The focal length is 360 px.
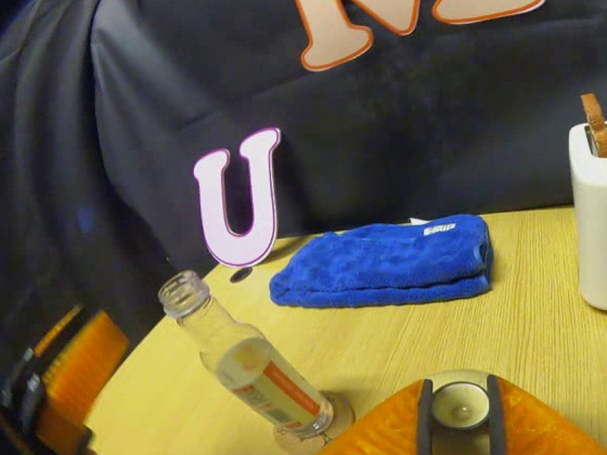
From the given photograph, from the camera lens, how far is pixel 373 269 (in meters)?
0.478

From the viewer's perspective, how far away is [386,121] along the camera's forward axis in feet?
1.844

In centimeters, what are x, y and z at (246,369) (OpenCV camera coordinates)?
(-4.9, 10.8, 22.7)

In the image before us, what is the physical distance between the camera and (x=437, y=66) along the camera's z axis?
18.02 inches

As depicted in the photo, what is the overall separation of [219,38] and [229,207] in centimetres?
45.3

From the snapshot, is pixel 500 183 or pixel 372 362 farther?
pixel 500 183

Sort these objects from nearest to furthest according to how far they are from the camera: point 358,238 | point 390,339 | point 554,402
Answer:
point 554,402
point 390,339
point 358,238

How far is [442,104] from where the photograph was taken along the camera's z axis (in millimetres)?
490

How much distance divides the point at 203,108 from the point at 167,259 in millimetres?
528

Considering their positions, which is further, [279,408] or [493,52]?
[493,52]

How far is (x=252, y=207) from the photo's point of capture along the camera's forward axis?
837 mm

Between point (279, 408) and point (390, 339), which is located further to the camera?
point (390, 339)

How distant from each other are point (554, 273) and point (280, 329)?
38.3 centimetres

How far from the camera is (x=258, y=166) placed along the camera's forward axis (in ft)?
2.435

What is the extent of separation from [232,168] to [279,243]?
23.0 cm

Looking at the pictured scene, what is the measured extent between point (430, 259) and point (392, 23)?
41.1 cm

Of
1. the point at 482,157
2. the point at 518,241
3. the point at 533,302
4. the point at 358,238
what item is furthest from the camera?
the point at 358,238

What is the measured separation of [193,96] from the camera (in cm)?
75.1

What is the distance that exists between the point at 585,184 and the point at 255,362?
29.7 cm

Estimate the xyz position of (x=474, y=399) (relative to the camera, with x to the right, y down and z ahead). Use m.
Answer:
(0.061, 0.080, 0.112)

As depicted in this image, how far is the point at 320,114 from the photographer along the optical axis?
0.614 meters

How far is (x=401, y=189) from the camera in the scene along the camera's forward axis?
62.7 centimetres

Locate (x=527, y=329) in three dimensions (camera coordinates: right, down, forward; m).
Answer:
(0.209, 0.117, 0.273)
